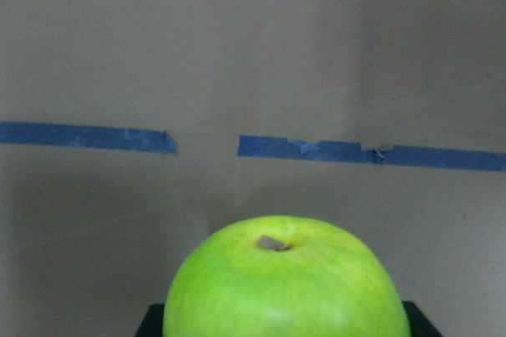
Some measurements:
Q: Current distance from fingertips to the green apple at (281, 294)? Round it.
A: 3 cm
